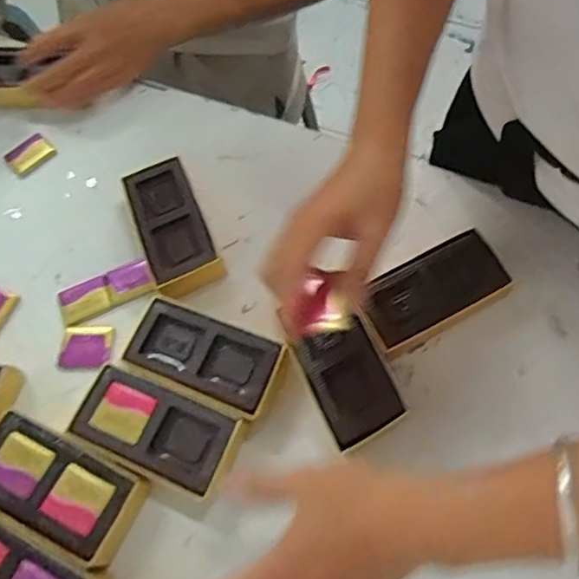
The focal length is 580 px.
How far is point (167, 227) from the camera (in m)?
0.481
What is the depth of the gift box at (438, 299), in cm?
45.9
